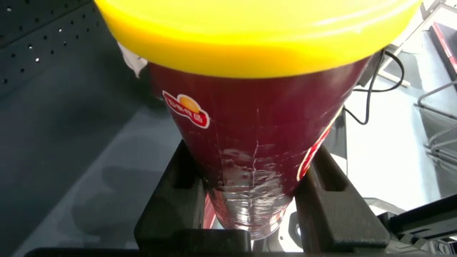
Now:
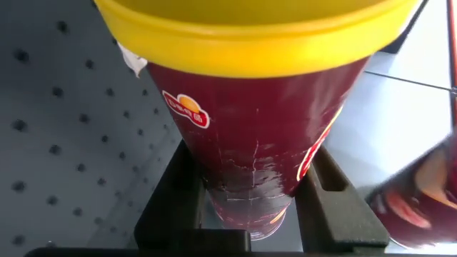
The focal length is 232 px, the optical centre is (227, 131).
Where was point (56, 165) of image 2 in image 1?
out of view
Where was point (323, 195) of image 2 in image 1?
on the gripper
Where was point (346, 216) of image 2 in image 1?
on the gripper
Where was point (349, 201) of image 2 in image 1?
on the gripper
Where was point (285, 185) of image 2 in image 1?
on the gripper
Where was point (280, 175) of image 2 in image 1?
on the gripper
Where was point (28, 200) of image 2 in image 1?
out of view
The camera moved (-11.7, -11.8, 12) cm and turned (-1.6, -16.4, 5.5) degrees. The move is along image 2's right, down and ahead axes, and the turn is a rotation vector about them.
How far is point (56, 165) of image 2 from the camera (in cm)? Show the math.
Match in image 1: out of view, so can't triangulate
Estimated depth: about 14.5 cm
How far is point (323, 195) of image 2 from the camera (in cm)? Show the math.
Match in image 1: it moves with the camera, so can't triangulate
Estimated depth: about 7.7 cm
